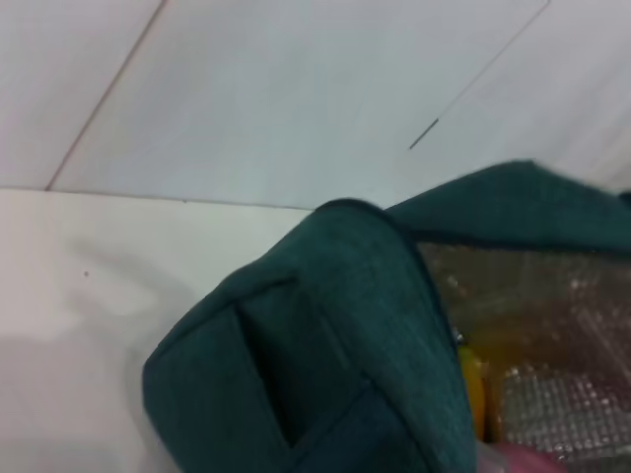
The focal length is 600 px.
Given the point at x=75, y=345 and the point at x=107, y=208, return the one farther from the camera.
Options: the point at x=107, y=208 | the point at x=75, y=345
the point at x=107, y=208
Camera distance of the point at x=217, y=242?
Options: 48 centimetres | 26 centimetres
48 centimetres
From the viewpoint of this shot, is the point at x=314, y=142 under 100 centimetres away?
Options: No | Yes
Yes
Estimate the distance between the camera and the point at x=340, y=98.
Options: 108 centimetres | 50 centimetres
50 centimetres
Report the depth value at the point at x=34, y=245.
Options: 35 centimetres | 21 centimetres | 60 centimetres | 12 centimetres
35 centimetres
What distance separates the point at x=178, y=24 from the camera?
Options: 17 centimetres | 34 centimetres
34 centimetres
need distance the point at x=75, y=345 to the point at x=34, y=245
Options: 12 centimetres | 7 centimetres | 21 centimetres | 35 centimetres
7 centimetres
